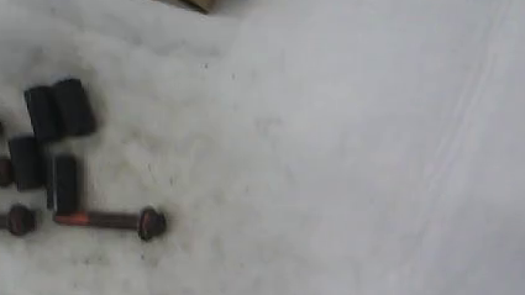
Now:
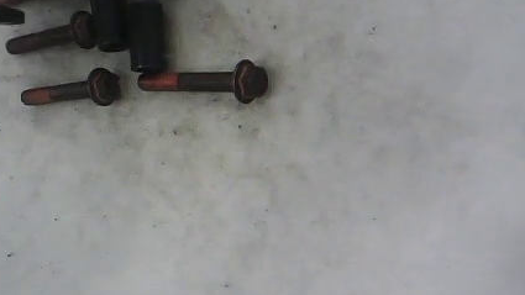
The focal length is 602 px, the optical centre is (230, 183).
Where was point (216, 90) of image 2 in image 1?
[122, 228]
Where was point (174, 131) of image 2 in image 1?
[85, 259]
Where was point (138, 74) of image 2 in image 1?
[53, 211]
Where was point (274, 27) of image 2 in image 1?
[171, 181]
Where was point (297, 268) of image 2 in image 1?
out of view
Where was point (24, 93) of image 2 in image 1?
out of view
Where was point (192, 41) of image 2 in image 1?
[101, 186]
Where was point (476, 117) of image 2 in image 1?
[321, 260]
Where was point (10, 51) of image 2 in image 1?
out of view
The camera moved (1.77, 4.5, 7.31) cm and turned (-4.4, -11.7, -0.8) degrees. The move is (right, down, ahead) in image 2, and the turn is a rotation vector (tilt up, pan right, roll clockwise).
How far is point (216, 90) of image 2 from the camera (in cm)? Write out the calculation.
Match in image 1: (122, 228)
Lens distortion: small
Without the rotation = (122, 228) rotated by (4.4, 11.7, 0.8) degrees = (246, 181)
Shift in y = 181 - 90 = 91 px
Pixels from centre = 181 - 183 = -2 px
Depth = (focal length * move down - pixels from centre * move ahead) / shift = (602 * 4.5 - (-2) * 7.31) / 91 = (2709 - (-14.62)) / 91 = 2723.62 / 91 = 29.9 cm
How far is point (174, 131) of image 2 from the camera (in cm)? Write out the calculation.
Match in image 1: (85, 259)
Lens distortion: small
Without the rotation = (85, 259) rotated by (4.4, 11.7, 0.8) degrees = (211, 210)
Shift in y = 210 - 131 = 79 px
Pixels from centre = 210 - 183 = 27 px
Depth = (focal length * move down - pixels from centre * move ahead) / shift = (602 * 4.5 - 27 * 7.31) / 79 = (2709 - 197.37) / 79 = 2511.63 / 79 = 31.8 cm
